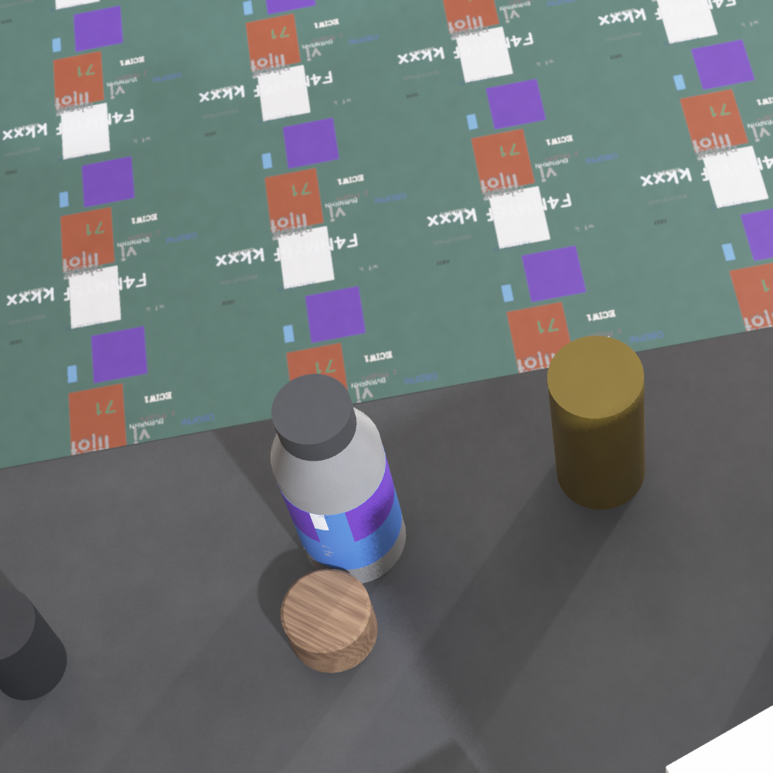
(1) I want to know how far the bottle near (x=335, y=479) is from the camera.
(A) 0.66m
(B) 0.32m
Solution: A
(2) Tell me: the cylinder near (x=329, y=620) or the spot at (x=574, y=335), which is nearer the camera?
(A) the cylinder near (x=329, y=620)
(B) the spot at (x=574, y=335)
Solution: A
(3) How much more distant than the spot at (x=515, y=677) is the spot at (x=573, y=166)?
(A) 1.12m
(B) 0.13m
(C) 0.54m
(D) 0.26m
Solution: A
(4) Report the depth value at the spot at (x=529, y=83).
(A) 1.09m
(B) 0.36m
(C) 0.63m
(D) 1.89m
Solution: D
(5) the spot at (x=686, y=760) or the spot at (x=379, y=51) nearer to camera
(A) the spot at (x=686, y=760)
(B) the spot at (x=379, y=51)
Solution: A
